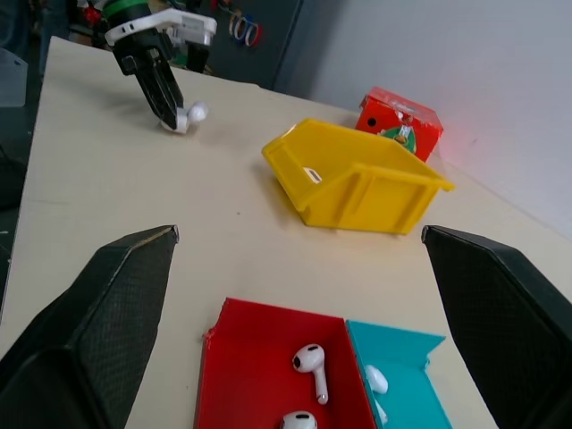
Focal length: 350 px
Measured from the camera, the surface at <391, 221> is 15.9 in away.
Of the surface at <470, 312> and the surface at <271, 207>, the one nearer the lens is the surface at <470, 312>.
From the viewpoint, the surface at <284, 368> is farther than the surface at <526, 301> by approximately 6.0 in.
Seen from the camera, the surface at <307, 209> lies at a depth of 14.3 in.
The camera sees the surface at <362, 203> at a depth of 14.3 in.
